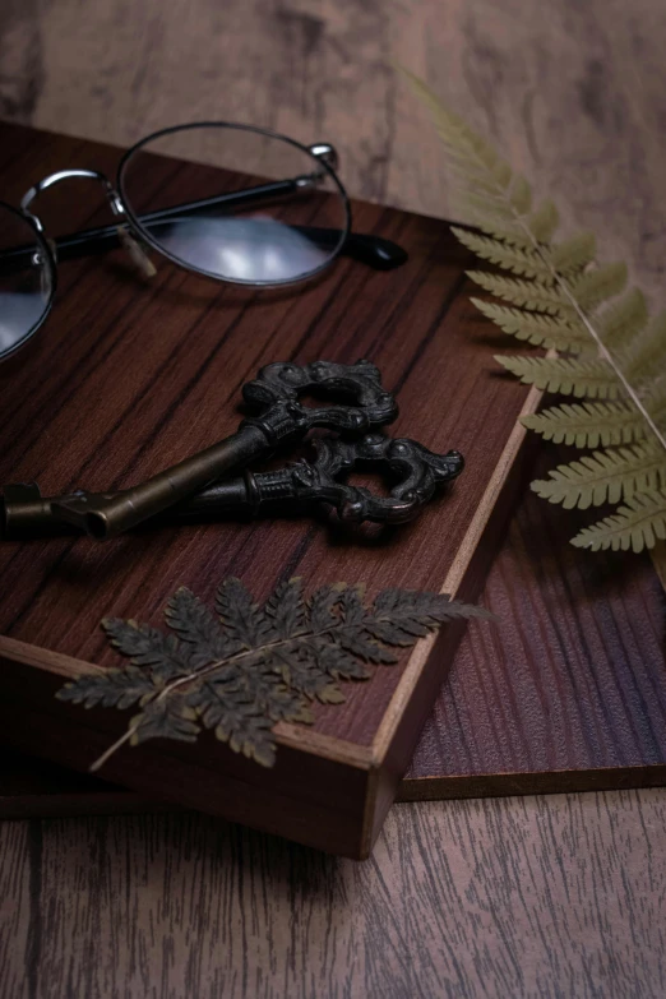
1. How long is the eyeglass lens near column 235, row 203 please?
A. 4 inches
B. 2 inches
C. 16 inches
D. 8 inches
B
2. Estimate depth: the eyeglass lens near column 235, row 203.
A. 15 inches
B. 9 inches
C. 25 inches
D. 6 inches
A
